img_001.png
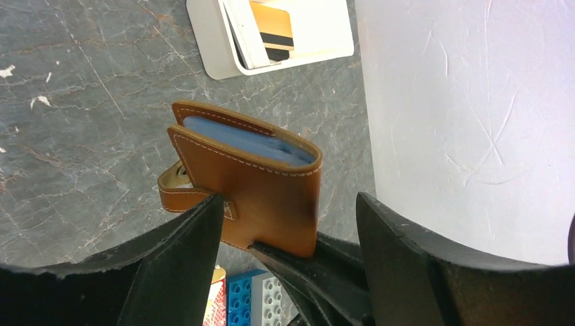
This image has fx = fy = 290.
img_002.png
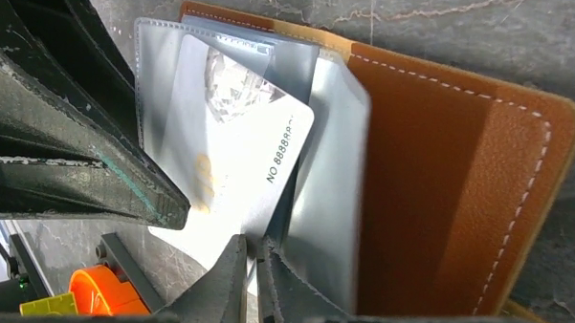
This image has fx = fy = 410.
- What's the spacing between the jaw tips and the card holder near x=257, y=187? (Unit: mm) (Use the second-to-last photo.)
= 19
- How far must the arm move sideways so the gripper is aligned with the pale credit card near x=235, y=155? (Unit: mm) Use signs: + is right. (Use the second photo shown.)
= -5
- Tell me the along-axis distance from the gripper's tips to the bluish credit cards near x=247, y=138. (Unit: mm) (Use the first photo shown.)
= 17
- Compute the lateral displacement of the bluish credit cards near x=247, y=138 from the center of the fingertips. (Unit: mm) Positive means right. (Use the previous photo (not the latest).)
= -19
